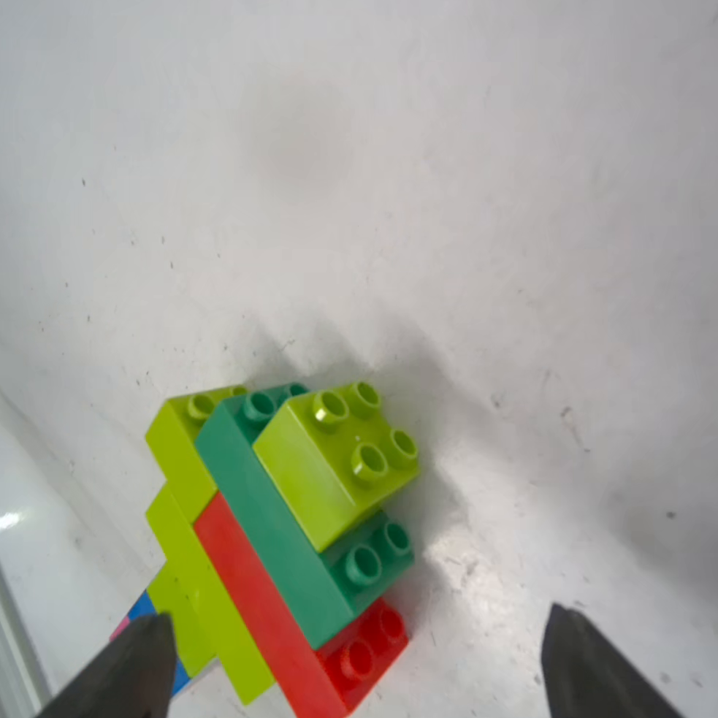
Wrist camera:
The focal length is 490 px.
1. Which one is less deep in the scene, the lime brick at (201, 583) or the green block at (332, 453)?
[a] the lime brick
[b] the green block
[b] the green block
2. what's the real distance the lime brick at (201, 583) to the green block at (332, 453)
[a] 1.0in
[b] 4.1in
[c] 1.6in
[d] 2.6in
[d] 2.6in
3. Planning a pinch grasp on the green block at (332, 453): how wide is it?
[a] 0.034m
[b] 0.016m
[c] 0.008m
[a] 0.034m
